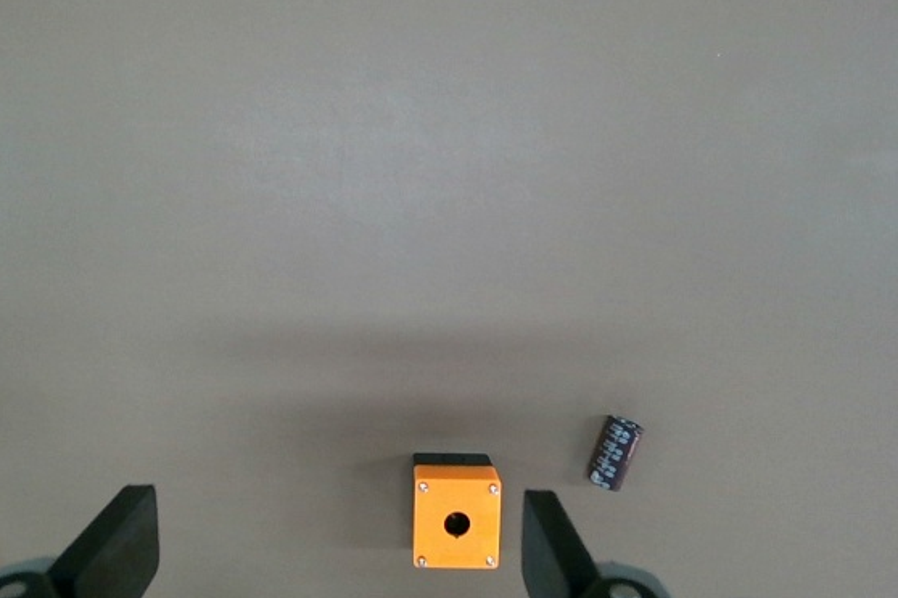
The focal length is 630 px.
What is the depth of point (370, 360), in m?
0.57
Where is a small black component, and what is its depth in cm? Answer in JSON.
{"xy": [613, 450], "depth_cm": 56.0}
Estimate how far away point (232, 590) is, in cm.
59.6
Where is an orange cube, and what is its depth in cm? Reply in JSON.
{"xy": [457, 516], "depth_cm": 53.9}
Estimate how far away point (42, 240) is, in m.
0.56
